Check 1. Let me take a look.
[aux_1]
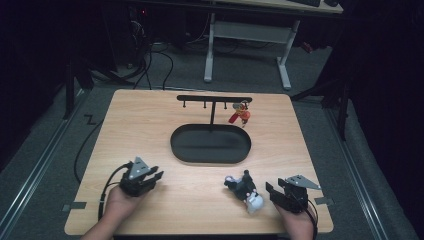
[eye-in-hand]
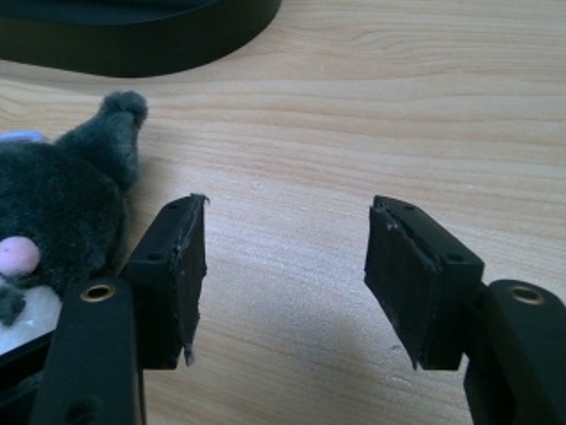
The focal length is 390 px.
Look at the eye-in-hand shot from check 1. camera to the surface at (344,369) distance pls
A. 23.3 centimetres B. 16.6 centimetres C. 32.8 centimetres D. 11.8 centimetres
D
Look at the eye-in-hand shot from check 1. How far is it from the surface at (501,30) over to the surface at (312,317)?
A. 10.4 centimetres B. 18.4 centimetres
B
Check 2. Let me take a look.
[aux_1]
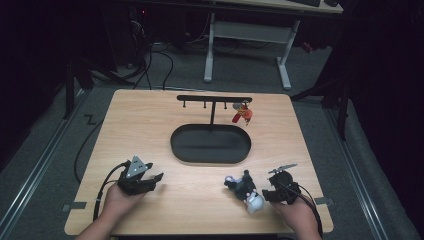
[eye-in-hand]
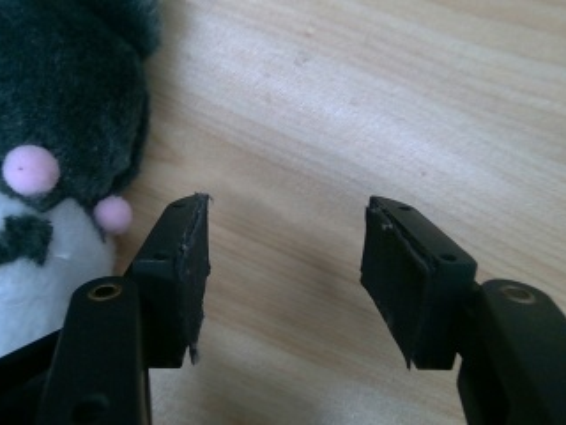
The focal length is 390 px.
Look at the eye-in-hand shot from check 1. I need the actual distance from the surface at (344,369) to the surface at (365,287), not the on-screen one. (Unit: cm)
2.8 centimetres
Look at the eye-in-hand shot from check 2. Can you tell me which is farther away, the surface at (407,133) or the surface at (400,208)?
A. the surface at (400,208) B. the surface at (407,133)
B
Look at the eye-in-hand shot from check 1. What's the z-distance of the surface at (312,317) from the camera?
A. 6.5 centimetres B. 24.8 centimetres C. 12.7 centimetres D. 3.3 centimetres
C
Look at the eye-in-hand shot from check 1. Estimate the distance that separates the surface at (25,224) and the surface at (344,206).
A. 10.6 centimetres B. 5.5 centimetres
A
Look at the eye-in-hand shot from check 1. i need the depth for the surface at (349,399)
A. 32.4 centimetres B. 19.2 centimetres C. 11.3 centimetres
C
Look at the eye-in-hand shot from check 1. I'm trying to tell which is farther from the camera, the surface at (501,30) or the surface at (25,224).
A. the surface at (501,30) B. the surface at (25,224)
A
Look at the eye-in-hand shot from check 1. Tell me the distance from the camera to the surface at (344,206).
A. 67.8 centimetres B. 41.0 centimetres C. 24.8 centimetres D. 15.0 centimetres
D
